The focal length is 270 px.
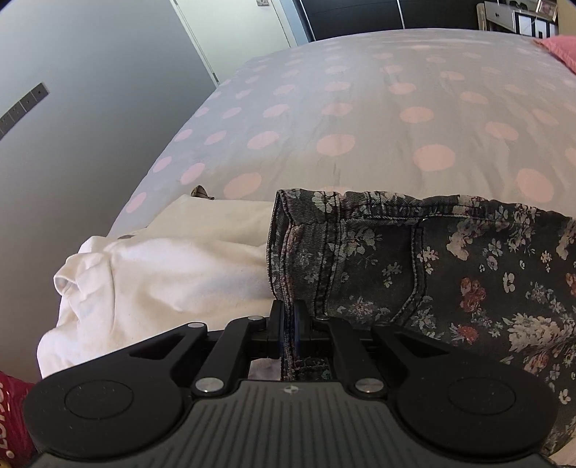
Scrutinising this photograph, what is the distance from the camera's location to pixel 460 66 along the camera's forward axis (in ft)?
1.835

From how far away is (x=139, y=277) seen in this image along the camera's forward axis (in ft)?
0.545

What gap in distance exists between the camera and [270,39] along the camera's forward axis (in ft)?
5.642

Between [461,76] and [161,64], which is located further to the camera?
[161,64]

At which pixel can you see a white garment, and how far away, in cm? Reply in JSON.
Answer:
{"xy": [161, 260], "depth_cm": 16.9}

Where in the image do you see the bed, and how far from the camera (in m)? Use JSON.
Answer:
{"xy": [362, 106], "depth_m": 0.532}

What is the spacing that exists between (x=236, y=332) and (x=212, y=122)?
78.8 cm

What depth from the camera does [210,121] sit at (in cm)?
76.5

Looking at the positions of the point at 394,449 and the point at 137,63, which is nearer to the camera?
the point at 394,449

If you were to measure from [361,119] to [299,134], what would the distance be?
0.128 m

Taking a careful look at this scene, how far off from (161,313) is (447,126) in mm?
510

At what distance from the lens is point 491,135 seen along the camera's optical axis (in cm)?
36.4

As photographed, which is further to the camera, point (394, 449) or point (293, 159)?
point (293, 159)

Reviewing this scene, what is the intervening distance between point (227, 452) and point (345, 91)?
705 mm

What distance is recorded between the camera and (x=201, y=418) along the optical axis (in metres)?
0.048

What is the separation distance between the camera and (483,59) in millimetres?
569

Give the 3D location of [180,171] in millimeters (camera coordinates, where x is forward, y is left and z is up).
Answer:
(619, 258, 152)

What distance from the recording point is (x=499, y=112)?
0.396 metres

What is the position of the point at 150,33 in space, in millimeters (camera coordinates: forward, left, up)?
(1317, 937, 1369)
